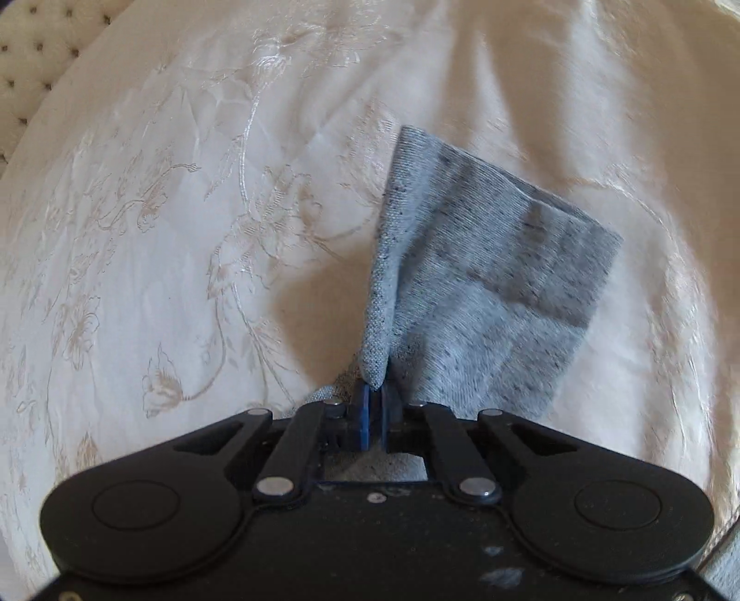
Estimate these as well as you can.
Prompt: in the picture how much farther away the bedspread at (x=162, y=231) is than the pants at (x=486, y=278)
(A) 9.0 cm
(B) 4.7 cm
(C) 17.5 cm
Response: (A)

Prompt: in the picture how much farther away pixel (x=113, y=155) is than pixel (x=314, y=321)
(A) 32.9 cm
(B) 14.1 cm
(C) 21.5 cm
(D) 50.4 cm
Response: (B)

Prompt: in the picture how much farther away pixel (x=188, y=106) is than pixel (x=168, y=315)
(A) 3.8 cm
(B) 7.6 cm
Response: (B)

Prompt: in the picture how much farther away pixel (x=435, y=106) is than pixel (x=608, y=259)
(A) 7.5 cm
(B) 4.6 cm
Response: (B)

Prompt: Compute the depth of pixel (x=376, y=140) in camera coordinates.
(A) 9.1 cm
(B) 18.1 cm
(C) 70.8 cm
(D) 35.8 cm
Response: (B)

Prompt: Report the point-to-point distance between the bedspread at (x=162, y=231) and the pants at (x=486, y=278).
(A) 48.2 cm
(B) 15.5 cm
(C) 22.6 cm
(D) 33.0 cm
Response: (C)

